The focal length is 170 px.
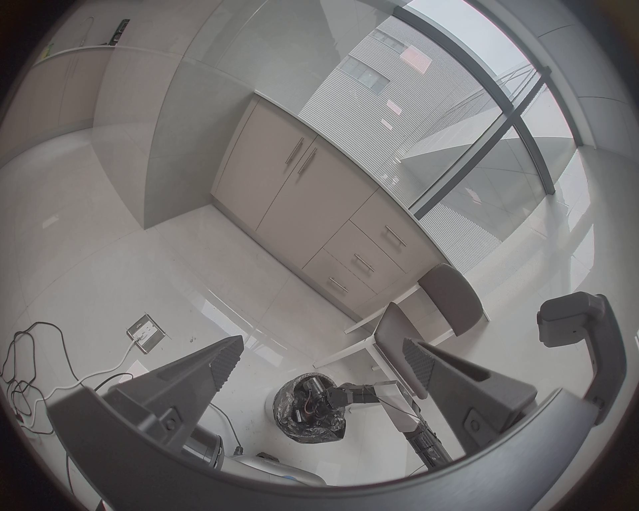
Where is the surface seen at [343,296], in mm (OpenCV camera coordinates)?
(156, 268, 1107)

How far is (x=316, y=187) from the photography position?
81.8 centimetres

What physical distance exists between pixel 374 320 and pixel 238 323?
88.6 centimetres

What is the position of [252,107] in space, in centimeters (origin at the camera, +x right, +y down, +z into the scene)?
(-34.1, -75.8, 67.9)

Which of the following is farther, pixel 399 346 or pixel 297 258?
pixel 297 258

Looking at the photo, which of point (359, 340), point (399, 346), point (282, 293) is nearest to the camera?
point (399, 346)

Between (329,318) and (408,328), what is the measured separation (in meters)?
0.52

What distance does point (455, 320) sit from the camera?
72.0 cm

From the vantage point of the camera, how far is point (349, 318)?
49.48 inches

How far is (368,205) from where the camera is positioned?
79.8 cm

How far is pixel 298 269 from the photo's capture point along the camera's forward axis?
114.4 cm

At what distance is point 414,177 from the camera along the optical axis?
1.09m

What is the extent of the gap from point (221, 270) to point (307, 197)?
59.7cm

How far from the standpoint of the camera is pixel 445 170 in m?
1.00

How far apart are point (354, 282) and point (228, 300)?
70.9 cm

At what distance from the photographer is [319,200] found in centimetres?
84.8

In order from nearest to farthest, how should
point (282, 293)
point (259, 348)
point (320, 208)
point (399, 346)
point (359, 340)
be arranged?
point (399, 346) → point (259, 348) → point (320, 208) → point (282, 293) → point (359, 340)

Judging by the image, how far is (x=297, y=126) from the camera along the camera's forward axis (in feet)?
2.27

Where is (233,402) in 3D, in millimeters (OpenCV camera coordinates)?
(-327, 562, 490)

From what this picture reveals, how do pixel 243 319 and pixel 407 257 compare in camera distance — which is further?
pixel 407 257

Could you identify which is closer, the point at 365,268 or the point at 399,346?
the point at 399,346

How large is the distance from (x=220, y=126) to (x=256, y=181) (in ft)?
1.15

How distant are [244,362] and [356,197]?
903mm
